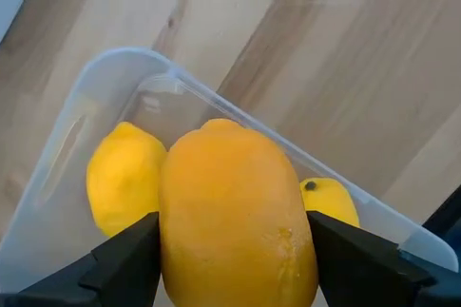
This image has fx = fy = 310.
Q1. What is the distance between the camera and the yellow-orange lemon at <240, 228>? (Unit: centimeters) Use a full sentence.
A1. From the lens, the yellow-orange lemon at <240, 228> is about 8.2 centimeters away.

